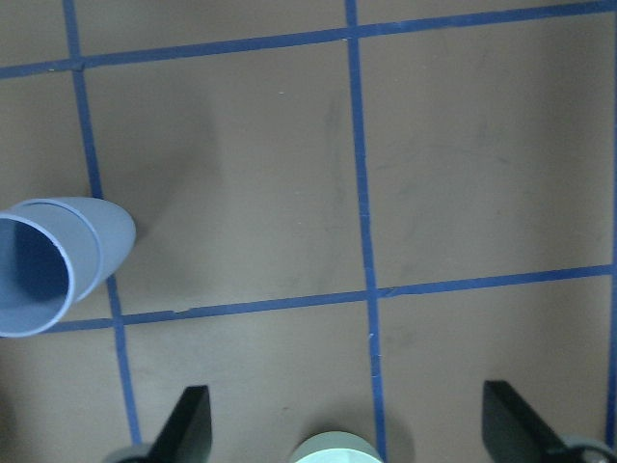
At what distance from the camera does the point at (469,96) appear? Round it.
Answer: Roughly 40 centimetres.
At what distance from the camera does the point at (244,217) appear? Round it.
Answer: Roughly 42 centimetres.
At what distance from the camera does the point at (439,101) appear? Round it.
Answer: Roughly 40 centimetres.
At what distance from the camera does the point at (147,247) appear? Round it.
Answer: Roughly 42 centimetres.
